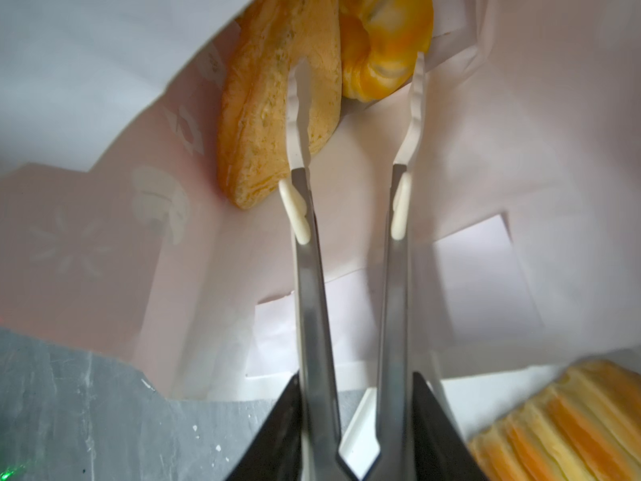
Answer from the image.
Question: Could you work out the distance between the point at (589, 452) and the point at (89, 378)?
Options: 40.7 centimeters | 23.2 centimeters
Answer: 40.7 centimeters

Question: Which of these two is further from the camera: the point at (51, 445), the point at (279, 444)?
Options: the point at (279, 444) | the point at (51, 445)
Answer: the point at (51, 445)

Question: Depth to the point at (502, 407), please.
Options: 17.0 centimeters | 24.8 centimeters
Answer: 17.0 centimeters

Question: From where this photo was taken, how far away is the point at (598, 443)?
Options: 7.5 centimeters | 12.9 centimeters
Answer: 12.9 centimeters

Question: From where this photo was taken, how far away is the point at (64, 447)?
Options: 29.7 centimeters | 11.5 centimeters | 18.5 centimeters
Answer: 29.7 centimeters

